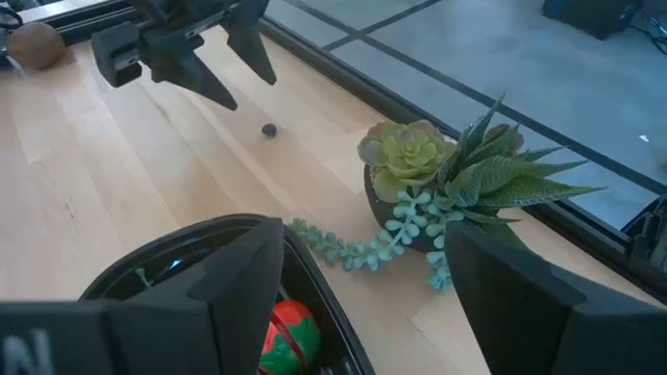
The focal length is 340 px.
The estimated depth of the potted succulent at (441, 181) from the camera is 22 cm.
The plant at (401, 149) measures 6 cm across.
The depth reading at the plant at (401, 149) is 24 cm.
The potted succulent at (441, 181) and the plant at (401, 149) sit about 4 cm from each other.
